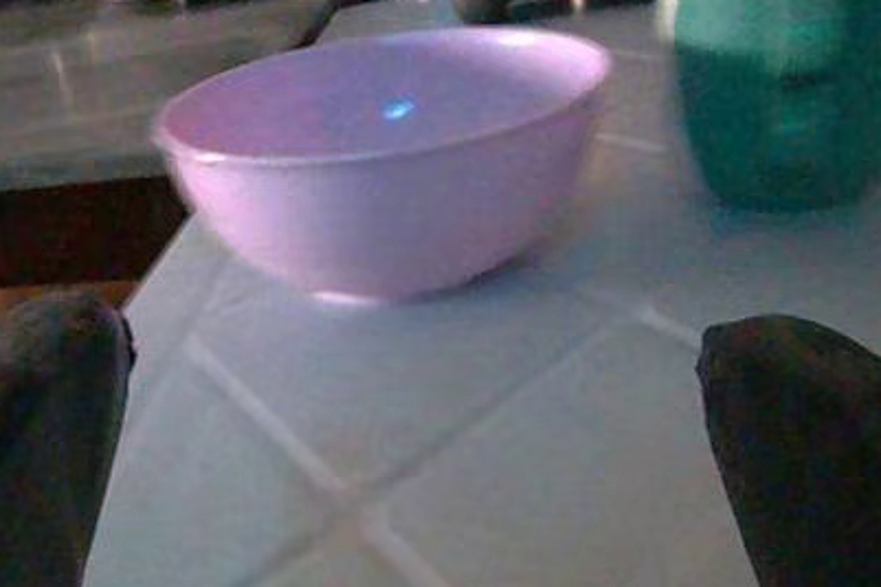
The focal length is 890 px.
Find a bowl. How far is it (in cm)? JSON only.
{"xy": [374, 168], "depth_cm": 21.3}
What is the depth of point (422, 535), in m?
0.183
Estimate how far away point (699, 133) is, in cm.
28.7
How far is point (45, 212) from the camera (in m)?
0.515
